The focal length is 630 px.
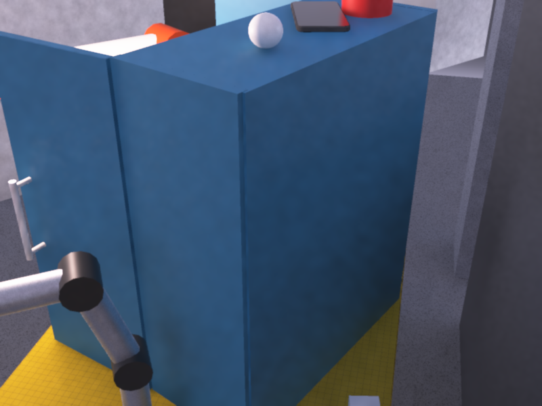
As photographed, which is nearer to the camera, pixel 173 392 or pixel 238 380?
pixel 238 380

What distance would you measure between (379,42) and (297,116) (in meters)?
0.192

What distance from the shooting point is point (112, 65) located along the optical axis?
2.481 ft

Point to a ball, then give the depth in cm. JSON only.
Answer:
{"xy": [265, 30], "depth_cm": 75.8}

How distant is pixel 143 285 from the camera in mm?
919

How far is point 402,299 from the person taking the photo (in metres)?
2.684

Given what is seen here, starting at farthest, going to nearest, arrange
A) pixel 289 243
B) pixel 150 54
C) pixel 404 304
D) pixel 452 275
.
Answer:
pixel 452 275
pixel 404 304
pixel 289 243
pixel 150 54

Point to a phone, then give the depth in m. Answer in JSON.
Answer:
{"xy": [319, 17], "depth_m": 0.892}

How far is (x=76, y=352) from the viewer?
1106 mm

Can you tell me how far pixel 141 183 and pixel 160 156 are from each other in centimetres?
6.8

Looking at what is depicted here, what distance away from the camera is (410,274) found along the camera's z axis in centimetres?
283.8

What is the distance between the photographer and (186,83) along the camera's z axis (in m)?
0.688

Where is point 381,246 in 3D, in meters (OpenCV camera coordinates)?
(0.189, 0.075, 1.078)

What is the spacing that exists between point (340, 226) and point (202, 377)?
30.0 cm

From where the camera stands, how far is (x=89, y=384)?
1044mm

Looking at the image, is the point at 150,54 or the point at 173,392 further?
the point at 173,392

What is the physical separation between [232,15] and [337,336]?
617 mm

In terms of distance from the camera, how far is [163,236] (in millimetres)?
835

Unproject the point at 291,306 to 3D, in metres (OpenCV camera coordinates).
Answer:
(0.029, 0.146, 0.885)
